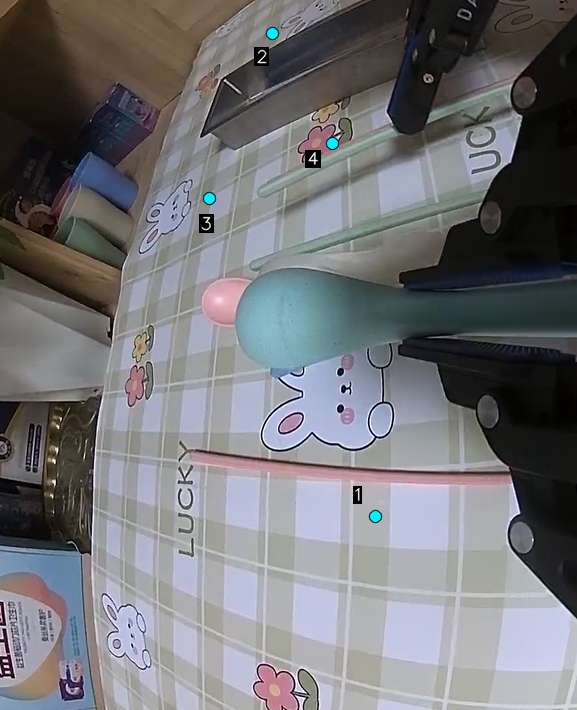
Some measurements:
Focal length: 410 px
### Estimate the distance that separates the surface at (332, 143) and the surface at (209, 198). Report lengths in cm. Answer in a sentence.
A straight line from the surface at (332, 143) to the surface at (209, 198) would be 15.3 centimetres long.

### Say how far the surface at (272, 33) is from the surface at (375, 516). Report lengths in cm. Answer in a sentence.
The vector from the surface at (272, 33) to the surface at (375, 516) has a length of 57.6 centimetres.

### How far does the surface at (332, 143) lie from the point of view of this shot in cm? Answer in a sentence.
The distance from the camera to the surface at (332, 143) is 29.9 centimetres.

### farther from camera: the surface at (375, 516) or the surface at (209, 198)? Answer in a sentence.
Of the surface at (375, 516) and the surface at (209, 198), the one sitting further away is the surface at (209, 198).

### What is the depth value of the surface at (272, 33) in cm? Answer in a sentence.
The range from the camera to the surface at (272, 33) is 43.9 centimetres.

